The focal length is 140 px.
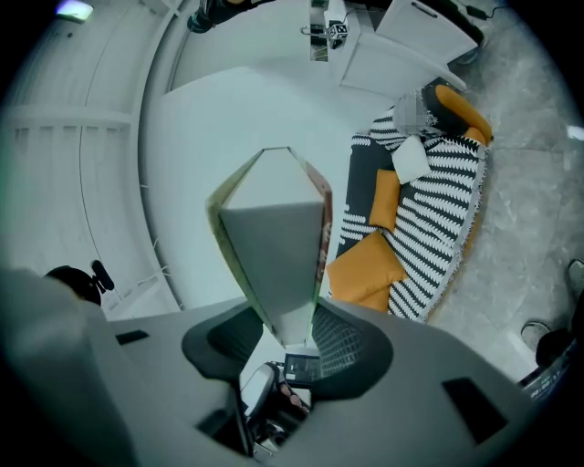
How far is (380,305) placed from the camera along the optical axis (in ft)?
2.355

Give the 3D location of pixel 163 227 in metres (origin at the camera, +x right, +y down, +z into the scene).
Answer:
(-0.831, -0.023, 0.702)

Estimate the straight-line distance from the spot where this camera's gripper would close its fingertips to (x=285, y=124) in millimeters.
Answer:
853

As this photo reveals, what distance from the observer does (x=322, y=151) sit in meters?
0.768

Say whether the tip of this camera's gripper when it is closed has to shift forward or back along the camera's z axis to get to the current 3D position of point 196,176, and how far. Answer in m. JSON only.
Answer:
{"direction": "forward", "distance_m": 0.558}

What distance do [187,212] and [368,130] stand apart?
1262 mm

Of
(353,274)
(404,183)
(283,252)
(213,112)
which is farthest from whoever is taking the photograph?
(353,274)

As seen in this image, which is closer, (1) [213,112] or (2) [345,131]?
(1) [213,112]

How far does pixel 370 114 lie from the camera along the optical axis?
0.667 metres

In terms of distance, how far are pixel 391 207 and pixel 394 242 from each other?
0.713ft

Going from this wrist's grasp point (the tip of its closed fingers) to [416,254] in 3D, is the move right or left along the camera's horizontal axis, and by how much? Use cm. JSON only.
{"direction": "right", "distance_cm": 65.5}

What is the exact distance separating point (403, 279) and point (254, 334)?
0.879 meters

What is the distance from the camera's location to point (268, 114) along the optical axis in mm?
618

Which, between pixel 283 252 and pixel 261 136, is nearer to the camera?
pixel 283 252

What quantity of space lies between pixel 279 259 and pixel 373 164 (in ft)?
3.286

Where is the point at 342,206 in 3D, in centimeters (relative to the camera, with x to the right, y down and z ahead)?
(36.8, -18.1, 97.1)

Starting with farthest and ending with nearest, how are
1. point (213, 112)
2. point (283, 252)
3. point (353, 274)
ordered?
1. point (353, 274)
2. point (213, 112)
3. point (283, 252)

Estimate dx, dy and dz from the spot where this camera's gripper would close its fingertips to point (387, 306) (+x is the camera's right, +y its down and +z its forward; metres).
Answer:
(0.615, 0.427, 0.612)

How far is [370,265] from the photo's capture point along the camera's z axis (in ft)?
2.609

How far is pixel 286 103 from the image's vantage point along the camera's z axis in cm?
60.1

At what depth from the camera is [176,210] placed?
0.693 metres

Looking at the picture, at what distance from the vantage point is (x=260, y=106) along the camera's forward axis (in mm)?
589

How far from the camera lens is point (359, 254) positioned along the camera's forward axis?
2.958ft

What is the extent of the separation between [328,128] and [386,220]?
0.665m

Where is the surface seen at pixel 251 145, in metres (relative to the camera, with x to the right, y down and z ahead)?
(-0.225, -0.471, 0.671)

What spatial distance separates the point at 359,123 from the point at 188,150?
3.424ft

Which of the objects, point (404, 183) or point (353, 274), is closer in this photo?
point (404, 183)
